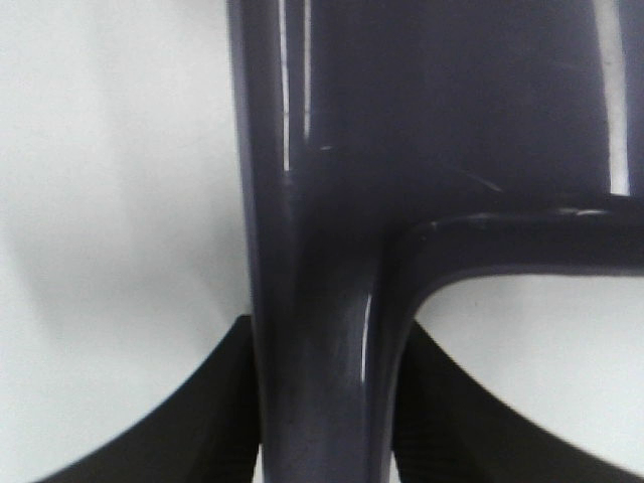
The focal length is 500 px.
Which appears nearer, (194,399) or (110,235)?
(194,399)

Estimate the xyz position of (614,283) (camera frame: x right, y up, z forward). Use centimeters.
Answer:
(7.5, -1.6, 12.7)

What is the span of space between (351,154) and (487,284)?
0.166 ft

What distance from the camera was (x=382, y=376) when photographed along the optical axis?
121mm

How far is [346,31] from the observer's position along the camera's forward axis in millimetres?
105

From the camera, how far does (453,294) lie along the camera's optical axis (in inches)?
5.11

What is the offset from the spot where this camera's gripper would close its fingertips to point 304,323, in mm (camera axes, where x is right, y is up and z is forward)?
(-4, 5, 6)

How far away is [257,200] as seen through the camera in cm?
11.9

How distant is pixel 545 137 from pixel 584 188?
0.61 inches

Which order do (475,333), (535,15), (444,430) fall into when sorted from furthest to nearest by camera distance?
(475,333)
(535,15)
(444,430)

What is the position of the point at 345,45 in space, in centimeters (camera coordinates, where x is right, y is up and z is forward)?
(0.5, 3.7, 10.6)

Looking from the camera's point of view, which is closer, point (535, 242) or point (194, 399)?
point (194, 399)

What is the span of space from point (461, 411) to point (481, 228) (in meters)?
0.052

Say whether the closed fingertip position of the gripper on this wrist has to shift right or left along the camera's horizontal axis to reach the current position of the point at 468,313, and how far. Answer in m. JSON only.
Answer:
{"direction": "right", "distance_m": 0.040}

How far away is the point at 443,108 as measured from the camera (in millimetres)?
109

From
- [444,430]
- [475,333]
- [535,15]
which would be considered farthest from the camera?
[475,333]

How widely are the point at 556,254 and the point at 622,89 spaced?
0.039m

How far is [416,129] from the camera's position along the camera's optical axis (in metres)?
0.111

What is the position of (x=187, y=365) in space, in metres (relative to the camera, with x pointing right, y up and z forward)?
(-0.038, -0.042, 0.145)

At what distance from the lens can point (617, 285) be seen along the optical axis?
0.418ft

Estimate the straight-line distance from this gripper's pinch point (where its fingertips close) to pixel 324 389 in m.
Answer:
0.017

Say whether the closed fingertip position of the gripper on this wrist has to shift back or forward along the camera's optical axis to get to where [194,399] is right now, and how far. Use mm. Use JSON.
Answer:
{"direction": "back", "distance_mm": 40}

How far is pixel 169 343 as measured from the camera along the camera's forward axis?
0.466 ft

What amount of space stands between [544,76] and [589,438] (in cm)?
10.9

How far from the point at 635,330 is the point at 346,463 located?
8.5cm

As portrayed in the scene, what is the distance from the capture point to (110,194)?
127mm
